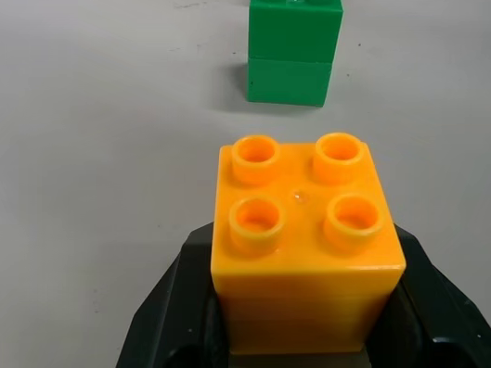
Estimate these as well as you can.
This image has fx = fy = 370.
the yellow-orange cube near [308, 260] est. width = 3 centimeters
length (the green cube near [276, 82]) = 3 centimeters
